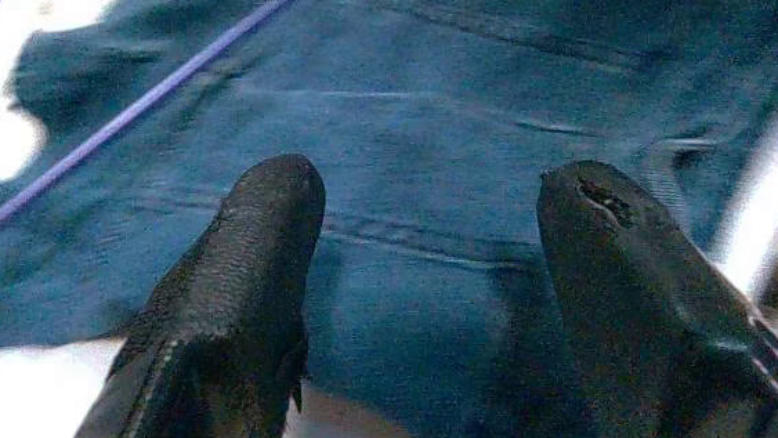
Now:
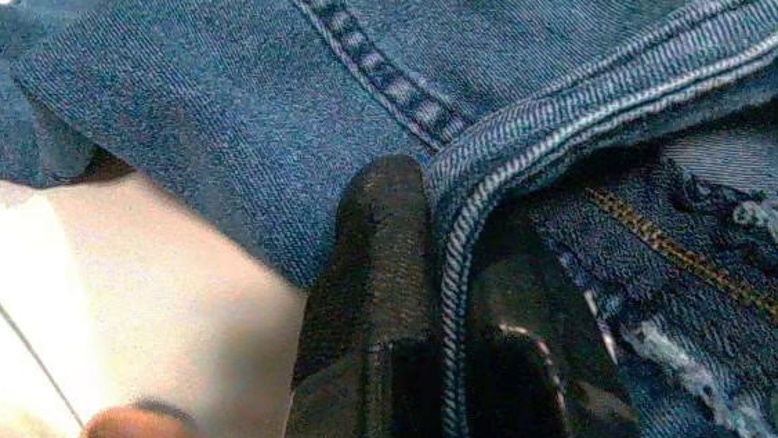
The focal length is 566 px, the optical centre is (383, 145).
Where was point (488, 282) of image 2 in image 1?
on the gripper
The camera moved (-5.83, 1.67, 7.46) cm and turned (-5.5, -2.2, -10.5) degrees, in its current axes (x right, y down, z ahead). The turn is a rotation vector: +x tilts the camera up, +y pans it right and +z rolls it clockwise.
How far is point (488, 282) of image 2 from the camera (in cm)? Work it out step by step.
Match in image 1: it moves with the camera, so can't triangulate
Depth by eye ≈ 6.4 cm
